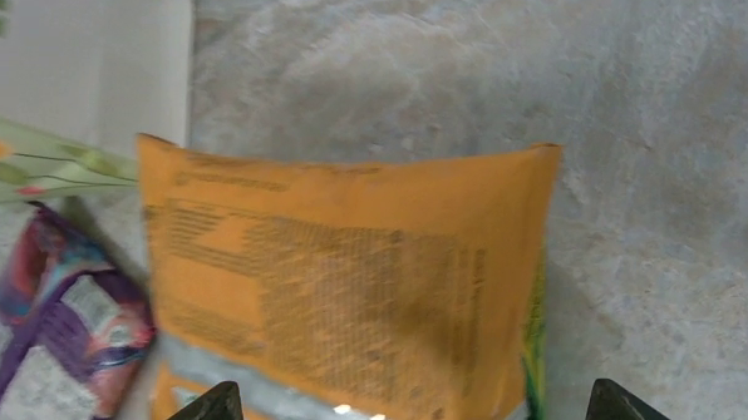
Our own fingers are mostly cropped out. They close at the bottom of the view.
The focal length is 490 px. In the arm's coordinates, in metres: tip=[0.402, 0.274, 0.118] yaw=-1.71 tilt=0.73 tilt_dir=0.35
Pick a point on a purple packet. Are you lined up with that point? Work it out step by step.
Purple packet: at (75, 327)
Going straight down, the gripper lands at: (455, 389)
Error right in the image ≈ -0.222 m
Error up in the image ≈ 0.012 m
Image right, in the arm's axes = (cos(yaw), sin(yaw)) = (cos(-1.71), sin(-1.71)) = (-0.139, -0.990)
Image up, in the arm's axes = (-sin(yaw), cos(yaw)) = (0.990, -0.139)
Move = error right × image right + error up × image up = -0.222 × (-0.139, -0.990) + 0.012 × (0.990, -0.139) = (0.043, 0.218) m
Target = tip + move = (0.402, 0.274) + (0.043, 0.218) = (0.445, 0.492) m
Length of the move = √(0.043² + 0.218²) = 0.222 m
Lined up (within 0.02 m)? 0.222 ≥ 0.02, so no
